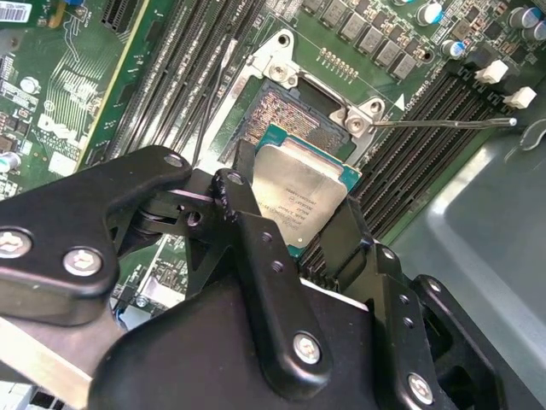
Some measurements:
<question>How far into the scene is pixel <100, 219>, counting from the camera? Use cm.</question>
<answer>7.1 centimetres, roughly.</answer>
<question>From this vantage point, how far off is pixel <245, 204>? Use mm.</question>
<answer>101 millimetres, roughly.</answer>
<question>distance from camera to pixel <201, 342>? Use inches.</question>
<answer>Maybe 2.4 inches.</answer>
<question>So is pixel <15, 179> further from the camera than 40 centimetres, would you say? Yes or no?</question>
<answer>No</answer>
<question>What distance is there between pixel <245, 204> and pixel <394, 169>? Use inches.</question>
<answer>Looks like 4.6 inches.</answer>
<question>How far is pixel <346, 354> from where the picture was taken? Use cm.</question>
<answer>Depth: 7.4 centimetres.</answer>
